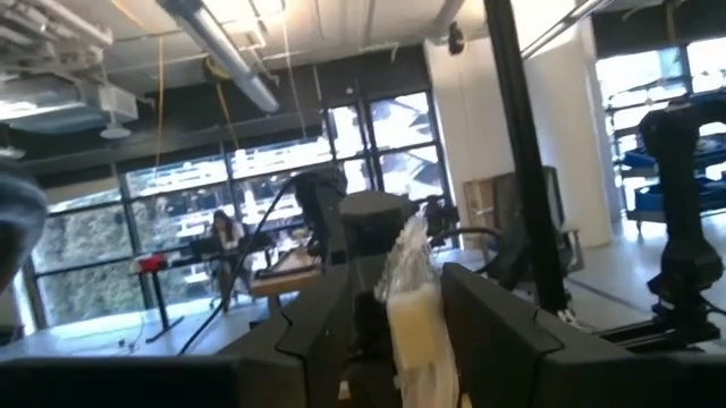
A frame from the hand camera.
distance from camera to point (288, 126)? 443.0 centimeters or so.
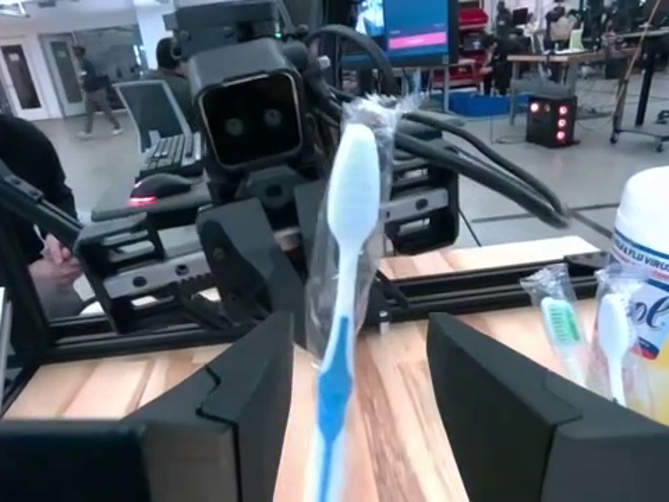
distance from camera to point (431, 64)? 80.5 centimeters or so.
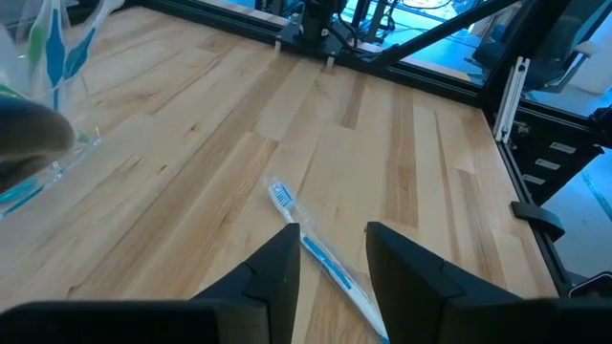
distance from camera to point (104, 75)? 41.7 centimeters or so.
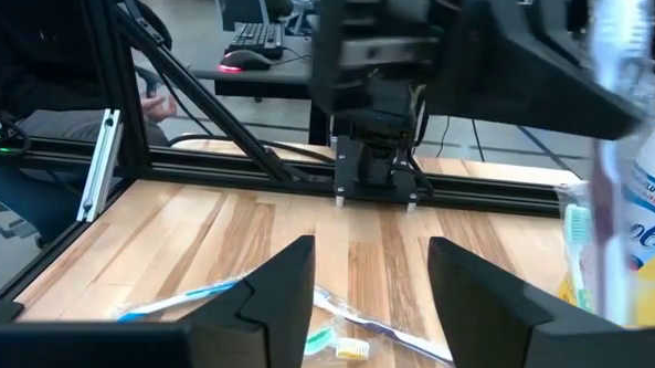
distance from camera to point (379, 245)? 45.7 centimeters or so.
